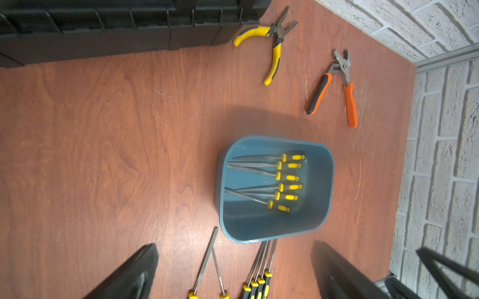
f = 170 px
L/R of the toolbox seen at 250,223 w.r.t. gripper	Right
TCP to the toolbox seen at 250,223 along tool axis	16 centimetres
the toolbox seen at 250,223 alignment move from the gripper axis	3 centimetres to the right, 16 centimetres down
